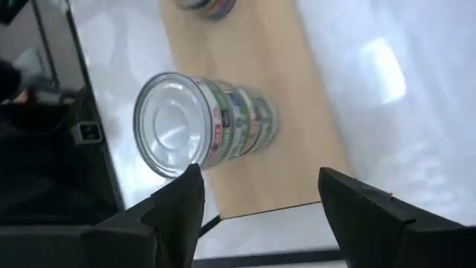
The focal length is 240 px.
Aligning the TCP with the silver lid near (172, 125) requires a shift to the left.
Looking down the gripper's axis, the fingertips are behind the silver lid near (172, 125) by 9 cm.
